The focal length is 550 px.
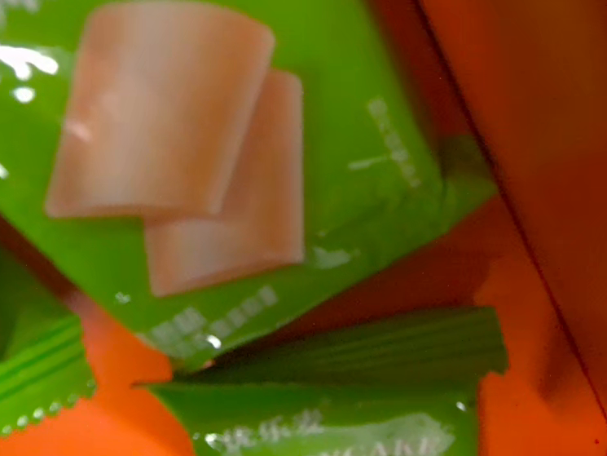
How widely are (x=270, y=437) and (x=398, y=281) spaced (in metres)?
0.030

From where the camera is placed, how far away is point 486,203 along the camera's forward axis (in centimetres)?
8.1

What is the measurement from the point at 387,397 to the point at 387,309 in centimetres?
1.3

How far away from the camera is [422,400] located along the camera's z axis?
3.31 inches

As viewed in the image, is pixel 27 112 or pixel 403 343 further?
pixel 403 343

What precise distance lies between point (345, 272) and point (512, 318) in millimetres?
38

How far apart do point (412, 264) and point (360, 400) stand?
0.070 feet

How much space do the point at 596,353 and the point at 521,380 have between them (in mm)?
14

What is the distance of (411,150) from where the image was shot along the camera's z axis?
0.065m

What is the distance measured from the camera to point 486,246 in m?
0.085

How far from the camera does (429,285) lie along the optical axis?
0.288ft

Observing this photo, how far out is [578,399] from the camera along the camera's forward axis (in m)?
0.103

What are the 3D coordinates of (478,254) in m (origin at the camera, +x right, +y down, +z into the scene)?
(0.029, 0.004, 0.086)

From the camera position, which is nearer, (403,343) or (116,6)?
(116,6)

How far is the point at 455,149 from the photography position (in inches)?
2.92

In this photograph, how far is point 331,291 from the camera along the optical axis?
0.073m

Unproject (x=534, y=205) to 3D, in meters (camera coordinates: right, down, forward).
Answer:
(0.036, -0.003, 0.080)

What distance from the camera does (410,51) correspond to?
0.233ft

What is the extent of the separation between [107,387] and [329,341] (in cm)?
3.8

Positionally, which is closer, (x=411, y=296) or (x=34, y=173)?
(x=34, y=173)

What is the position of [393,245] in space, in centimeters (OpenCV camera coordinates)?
(1.2, 0.2, 7.1)
